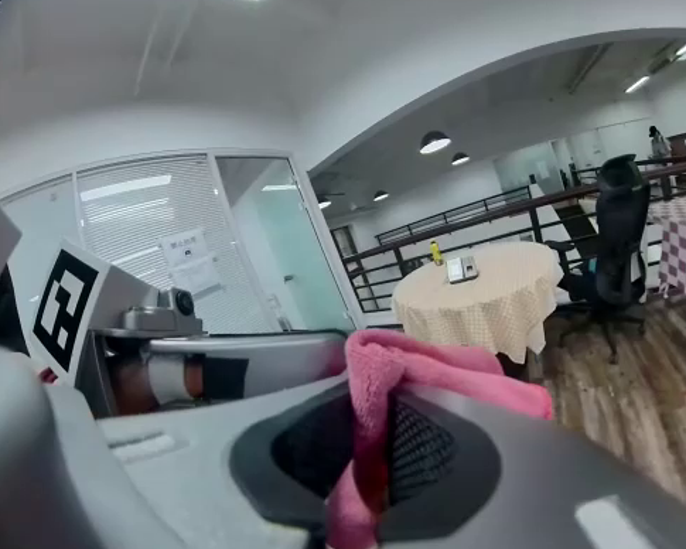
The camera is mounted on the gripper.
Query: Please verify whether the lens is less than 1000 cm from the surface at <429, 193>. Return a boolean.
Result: True
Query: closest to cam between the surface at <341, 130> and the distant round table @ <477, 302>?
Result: The distant round table @ <477, 302>.
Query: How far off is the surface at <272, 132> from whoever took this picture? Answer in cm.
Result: 241.4 cm.
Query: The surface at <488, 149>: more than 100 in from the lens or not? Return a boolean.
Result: True
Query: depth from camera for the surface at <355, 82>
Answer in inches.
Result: 77.8 in.
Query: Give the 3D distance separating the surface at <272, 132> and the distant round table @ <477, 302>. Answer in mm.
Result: 2916 mm.
